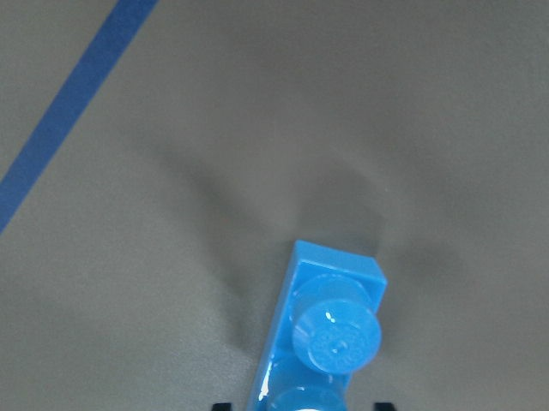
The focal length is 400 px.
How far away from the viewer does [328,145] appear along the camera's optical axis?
0.15 metres

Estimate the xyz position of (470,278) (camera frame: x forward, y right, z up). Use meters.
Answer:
(0.165, 0.081, -0.029)

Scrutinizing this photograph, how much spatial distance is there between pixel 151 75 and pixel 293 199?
69 millimetres

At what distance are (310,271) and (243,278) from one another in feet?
0.11

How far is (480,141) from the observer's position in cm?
14.9

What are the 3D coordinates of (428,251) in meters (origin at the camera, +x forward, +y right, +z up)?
(0.162, 0.062, -0.018)

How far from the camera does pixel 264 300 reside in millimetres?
169

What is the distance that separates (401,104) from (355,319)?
7.8cm

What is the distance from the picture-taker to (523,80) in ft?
0.47

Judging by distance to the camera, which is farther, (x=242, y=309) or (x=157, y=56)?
(x=242, y=309)

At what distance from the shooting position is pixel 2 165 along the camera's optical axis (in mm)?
153

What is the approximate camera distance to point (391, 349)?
0.18 meters

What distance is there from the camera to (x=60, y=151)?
0.15 meters

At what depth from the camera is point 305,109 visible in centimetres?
14.6

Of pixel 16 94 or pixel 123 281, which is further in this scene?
pixel 123 281

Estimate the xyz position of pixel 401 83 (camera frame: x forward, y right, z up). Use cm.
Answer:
(14.3, 4.5, 4.5)

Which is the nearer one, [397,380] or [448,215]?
[448,215]

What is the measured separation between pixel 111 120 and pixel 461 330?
0.17 m

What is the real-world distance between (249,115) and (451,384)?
0.489 ft

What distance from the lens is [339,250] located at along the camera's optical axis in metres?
0.16

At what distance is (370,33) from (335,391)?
128mm
